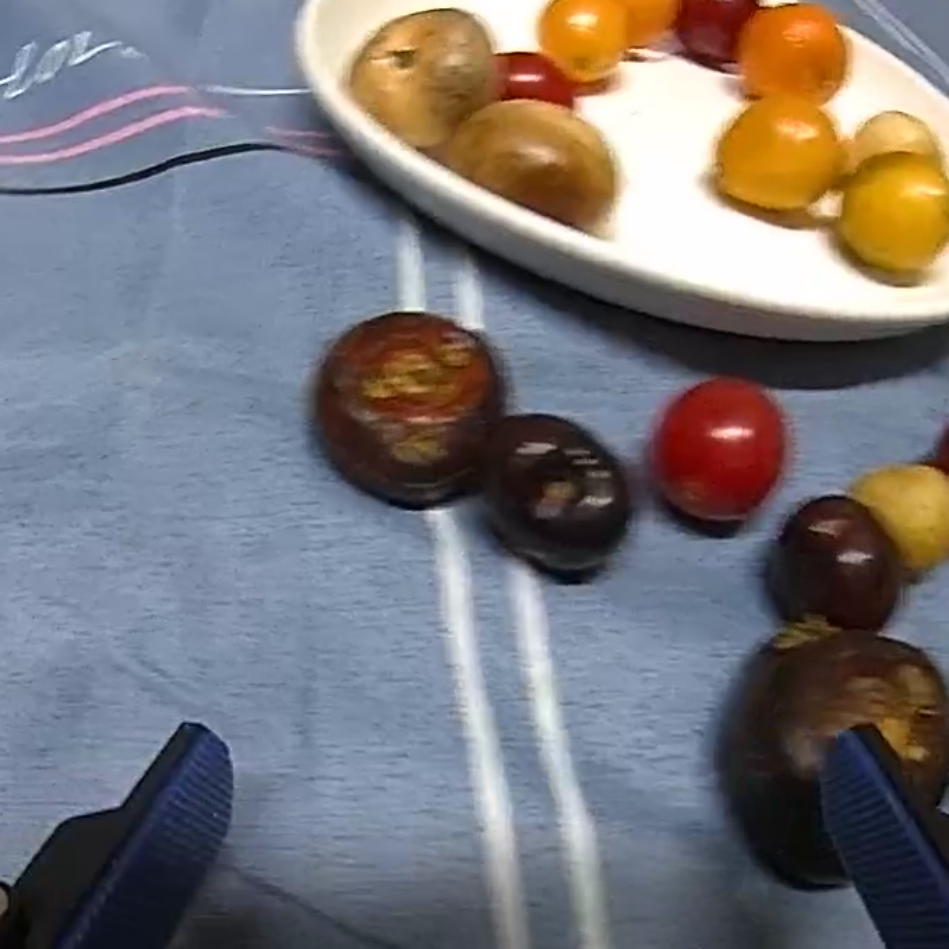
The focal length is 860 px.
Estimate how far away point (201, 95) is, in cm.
23.3
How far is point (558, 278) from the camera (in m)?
0.199
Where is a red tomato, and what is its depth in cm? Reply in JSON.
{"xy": [526, 76], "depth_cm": 23.3}
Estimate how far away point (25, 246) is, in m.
0.197
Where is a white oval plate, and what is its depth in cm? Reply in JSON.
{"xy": [751, 258], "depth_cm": 24.1}
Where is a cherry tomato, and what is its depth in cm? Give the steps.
Position in the image: (720, 441)
Opposite edges: (686, 515), (752, 384)
Size in the image = sqrt((752 - 686)^2 + (515 - 384)^2) = 147 px
Real size: about 3.1 cm
Distance from the camera = focal length * real size / size in the image = 860 * 3.1 / 147 = 18.1 cm
